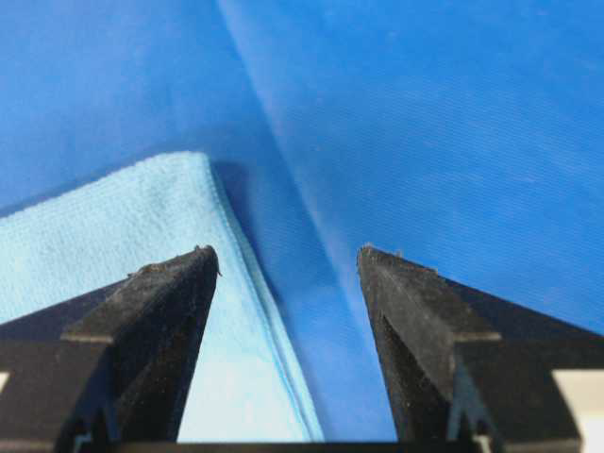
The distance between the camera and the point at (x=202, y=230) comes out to 9in.
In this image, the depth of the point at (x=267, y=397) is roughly 9in.
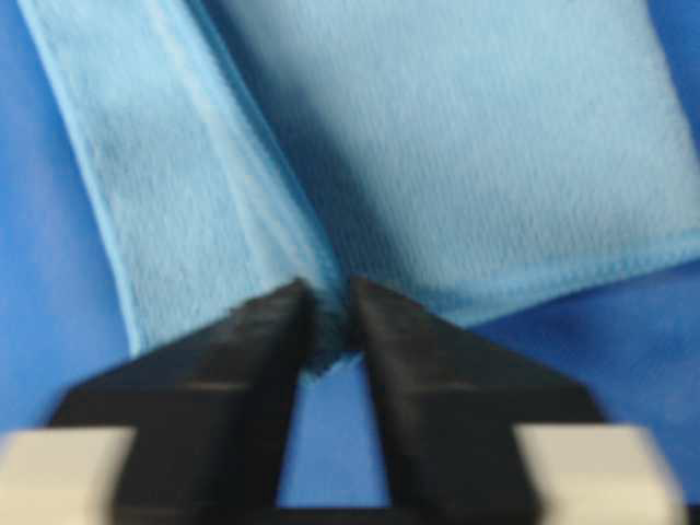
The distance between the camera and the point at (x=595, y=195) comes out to 7in.
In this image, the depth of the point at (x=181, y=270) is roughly 7in.
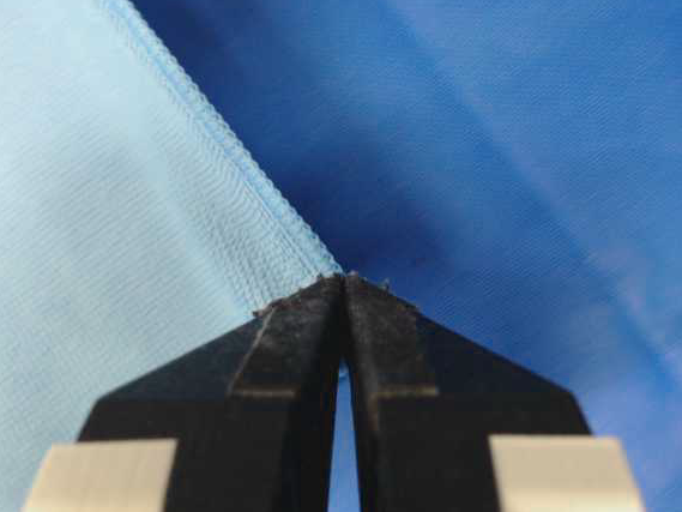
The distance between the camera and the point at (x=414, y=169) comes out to 8in.
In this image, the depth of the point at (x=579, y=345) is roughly 7in.
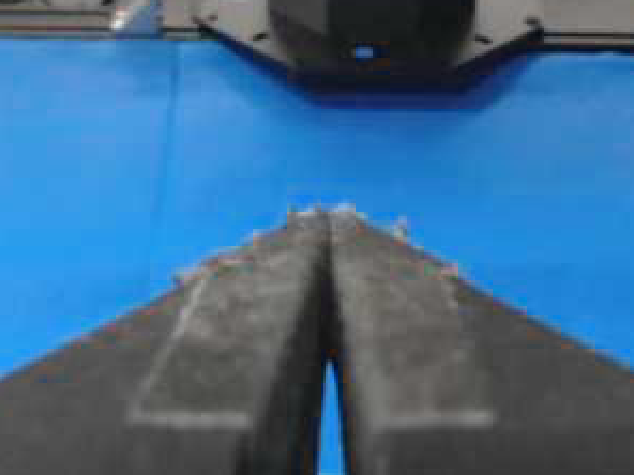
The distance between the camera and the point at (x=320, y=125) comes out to 29in.
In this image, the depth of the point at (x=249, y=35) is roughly 30in.
